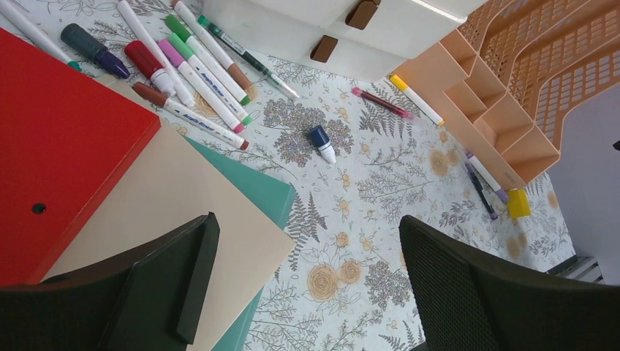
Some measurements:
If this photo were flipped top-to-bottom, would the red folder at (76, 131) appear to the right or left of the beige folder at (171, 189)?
Left.

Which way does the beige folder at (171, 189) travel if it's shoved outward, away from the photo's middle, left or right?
Left.

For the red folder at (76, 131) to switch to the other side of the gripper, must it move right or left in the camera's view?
Right.

